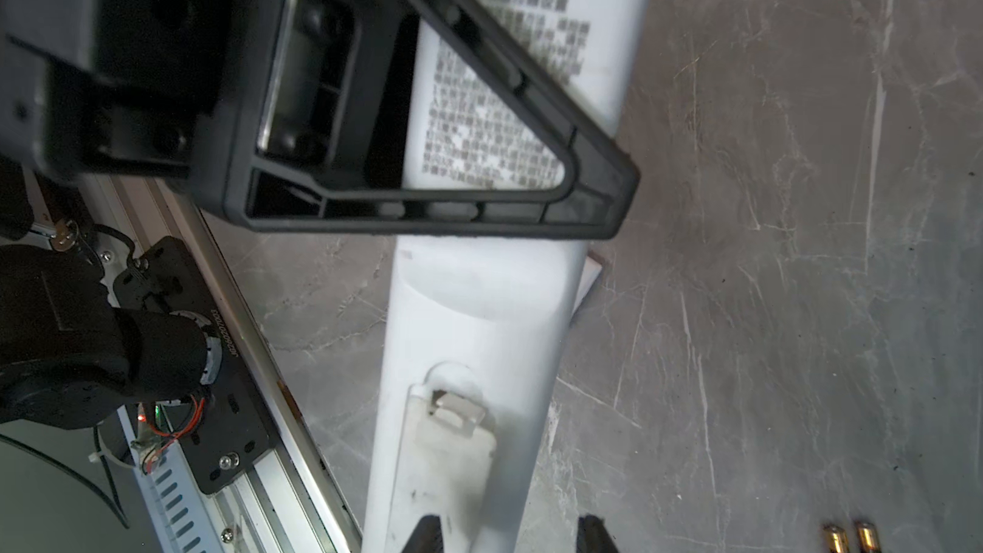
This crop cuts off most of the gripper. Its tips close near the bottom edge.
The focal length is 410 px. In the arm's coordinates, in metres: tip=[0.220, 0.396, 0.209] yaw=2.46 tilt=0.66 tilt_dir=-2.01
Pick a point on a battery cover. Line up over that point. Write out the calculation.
Battery cover: pixel (439, 474)
Spot straight below the gripper: (525, 509)
Error right in the picture ≈ -0.020 m
Error up in the picture ≈ 0.011 m
Picture right, in the arm's axes = (cos(yaw), sin(yaw)) = (cos(2.46), sin(2.46)) = (-0.777, 0.630)
Picture up, in the arm's axes = (-sin(yaw), cos(yaw)) = (-0.630, -0.777)
Move = error right * picture right + error up * picture up = -0.020 * (-0.777, 0.630) + 0.011 * (-0.630, -0.777) = (0.009, -0.021) m
Goal = tip + move = (0.220, 0.396) + (0.009, -0.021) = (0.229, 0.375) m
Distance to move = sqrt(0.009^2 + (-0.021)^2) = 0.023 m
Already lined up (within 0.02 m)? 0.023 >= 0.02, so no
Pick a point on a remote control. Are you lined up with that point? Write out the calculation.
Remote control: pixel (501, 341)
Spot straight below the gripper: (525, 509)
Error right in the picture ≈ -0.002 m
Error up in the picture ≈ 0.042 m
Picture right, in the arm's axes = (cos(yaw), sin(yaw)) = (cos(2.46), sin(2.46)) = (-0.777, 0.630)
Picture up, in the arm's axes = (-sin(yaw), cos(yaw)) = (-0.630, -0.777)
Move = error right * picture right + error up * picture up = -0.002 * (-0.777, 0.630) + 0.042 * (-0.630, -0.777) = (-0.025, -0.034) m
Goal = tip + move = (0.220, 0.396) + (-0.025, -0.034) = (0.195, 0.362) m
Distance to move = sqrt((-0.025)^2 + (-0.034)^2) = 0.042 m
Lined up (within 0.02 m)? 0.042 >= 0.02, so no
